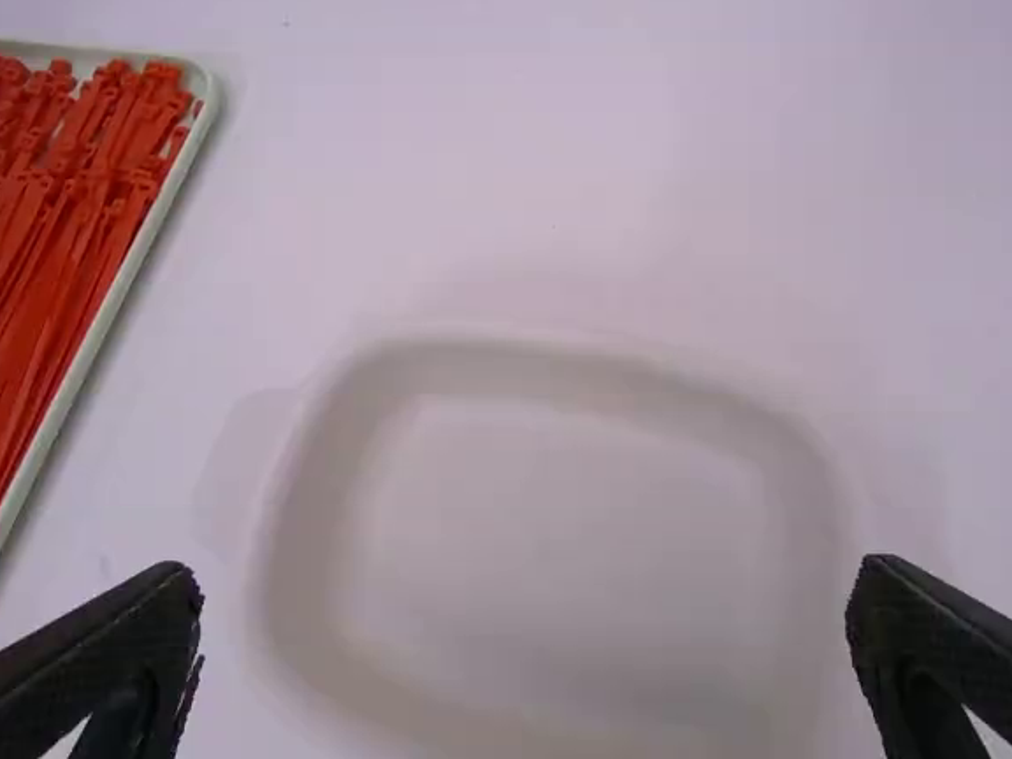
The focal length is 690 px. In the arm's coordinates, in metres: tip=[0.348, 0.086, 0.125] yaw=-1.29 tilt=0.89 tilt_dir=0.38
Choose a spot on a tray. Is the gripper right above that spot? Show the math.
Tray: at (36, 55)
Where the gripper would land: (585, 634)
Error right in the picture ≈ -0.297 m
Error up in the picture ≈ 0.302 m
Picture right, in the arm's axes = (cos(yaw), sin(yaw)) = (cos(-1.29), sin(-1.29)) = (0.277, -0.961)
Picture up, in the arm's axes = (-sin(yaw), cos(yaw)) = (0.961, 0.277)
Move = error right × picture right + error up × picture up = -0.297 × (0.277, -0.961) + 0.302 × (0.961, 0.277) = (0.208, 0.369) m
New position = tip + move = (0.348, 0.086) + (0.208, 0.369) = (0.556, 0.455) m
Distance to move = √(0.208² + 0.369²) = 0.424 m
Lined up (within 0.02 m)? 0.424 ≥ 0.02, so no
